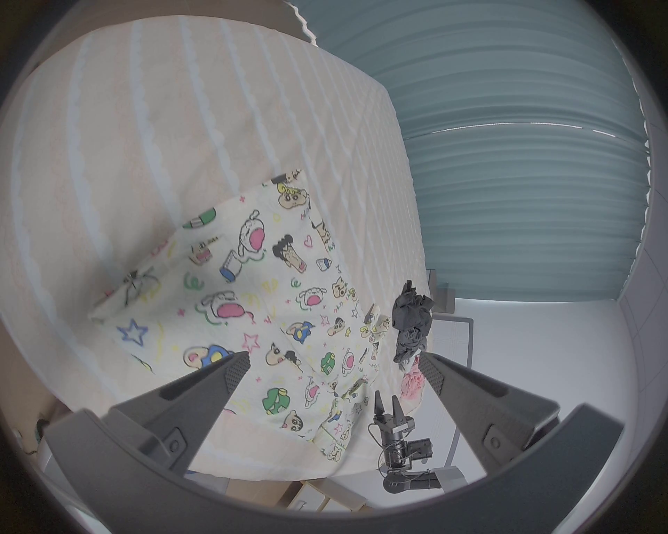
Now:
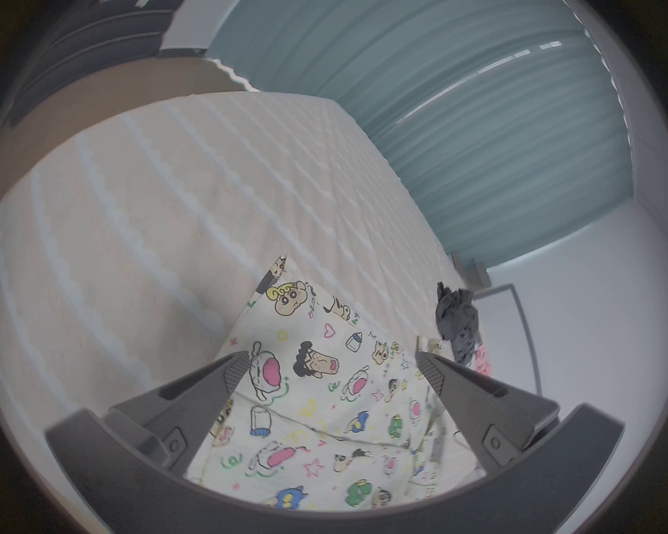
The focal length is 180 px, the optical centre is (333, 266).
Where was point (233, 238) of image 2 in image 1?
[269, 139]
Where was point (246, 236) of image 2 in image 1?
[278, 143]
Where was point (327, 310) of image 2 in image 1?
[313, 226]
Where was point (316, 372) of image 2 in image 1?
[287, 262]
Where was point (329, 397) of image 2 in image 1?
[288, 290]
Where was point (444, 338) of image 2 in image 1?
[394, 324]
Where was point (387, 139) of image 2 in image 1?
[417, 143]
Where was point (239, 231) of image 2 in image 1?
[275, 137]
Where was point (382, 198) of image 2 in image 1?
[389, 183]
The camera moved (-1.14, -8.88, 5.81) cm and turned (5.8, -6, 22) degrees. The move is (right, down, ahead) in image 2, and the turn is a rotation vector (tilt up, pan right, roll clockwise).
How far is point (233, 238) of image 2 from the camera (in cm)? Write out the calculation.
Match in image 1: (269, 139)
Lens distortion: too large to triangulate
Depth ≈ 19.5 cm
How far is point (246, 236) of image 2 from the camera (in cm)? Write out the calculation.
Match in image 1: (278, 143)
Lens distortion: too large to triangulate
Depth ≈ 20.8 cm
